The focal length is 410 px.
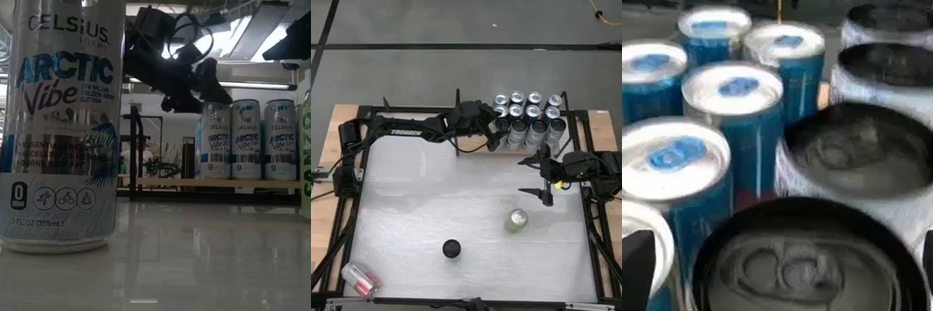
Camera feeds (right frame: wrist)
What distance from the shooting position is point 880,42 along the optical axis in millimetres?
201

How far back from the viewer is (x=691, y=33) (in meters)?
0.275

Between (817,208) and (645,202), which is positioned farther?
(645,202)

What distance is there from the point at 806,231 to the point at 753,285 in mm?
20

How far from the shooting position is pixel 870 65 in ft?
0.599

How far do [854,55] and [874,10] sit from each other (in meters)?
0.070

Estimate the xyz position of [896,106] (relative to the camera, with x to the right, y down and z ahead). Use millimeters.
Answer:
(47, -19, 166)

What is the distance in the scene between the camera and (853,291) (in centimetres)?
9.1

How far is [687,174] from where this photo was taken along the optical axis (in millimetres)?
156

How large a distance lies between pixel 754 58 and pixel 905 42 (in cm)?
8.6

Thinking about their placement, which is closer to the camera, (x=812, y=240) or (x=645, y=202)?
(x=812, y=240)

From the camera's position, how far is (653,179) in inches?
5.98

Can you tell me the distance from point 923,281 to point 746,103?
0.417 feet

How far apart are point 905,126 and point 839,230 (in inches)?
2.25

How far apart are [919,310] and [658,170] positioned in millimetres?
105

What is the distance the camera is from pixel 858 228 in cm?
10.5

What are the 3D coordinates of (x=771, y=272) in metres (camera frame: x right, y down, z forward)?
(-0.002, 0.027, 0.095)

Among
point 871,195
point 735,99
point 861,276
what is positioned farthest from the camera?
point 735,99

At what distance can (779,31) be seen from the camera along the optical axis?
27.6 cm

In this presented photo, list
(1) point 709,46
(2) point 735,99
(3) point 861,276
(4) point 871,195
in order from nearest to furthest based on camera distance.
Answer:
(3) point 861,276
(4) point 871,195
(2) point 735,99
(1) point 709,46

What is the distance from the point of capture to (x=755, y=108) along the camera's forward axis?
19.4cm

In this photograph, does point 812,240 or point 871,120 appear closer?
point 812,240

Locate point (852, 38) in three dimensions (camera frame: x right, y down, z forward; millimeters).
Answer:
(40, -63, 228)
